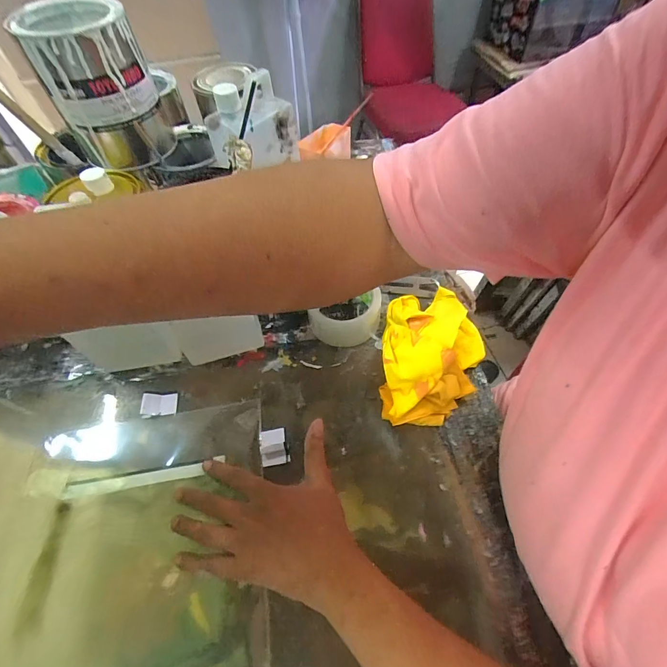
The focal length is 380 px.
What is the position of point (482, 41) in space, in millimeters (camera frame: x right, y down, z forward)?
(854, -1659, 2056)

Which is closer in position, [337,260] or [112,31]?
[337,260]

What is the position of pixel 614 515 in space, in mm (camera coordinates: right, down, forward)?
(169, 109, 214)

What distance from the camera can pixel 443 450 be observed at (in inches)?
16.47

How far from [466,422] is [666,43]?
1.188ft

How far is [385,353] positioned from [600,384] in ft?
0.843

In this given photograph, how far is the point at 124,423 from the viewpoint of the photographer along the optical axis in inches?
18.35

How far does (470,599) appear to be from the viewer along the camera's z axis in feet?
1.128

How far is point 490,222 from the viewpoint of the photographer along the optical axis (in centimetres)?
21.6

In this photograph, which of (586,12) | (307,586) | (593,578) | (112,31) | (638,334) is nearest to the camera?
(638,334)

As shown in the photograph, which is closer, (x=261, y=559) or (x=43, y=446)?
(x=261, y=559)

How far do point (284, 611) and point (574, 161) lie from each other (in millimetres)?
416

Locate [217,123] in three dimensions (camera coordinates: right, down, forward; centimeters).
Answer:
(-12.8, -23.8, 43.5)

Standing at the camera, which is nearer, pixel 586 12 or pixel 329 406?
pixel 329 406

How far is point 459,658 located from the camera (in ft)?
0.879

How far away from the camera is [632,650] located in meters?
0.198

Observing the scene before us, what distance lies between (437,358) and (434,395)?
0.044 m

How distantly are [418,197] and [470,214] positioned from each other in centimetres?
3.3

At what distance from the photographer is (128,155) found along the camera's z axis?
0.476 metres

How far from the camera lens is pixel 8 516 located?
0.420 metres

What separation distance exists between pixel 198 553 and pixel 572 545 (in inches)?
12.62

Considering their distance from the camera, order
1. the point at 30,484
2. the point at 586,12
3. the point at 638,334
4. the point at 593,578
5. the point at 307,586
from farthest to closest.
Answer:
the point at 586,12, the point at 30,484, the point at 307,586, the point at 593,578, the point at 638,334

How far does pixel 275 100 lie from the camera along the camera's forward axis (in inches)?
18.04
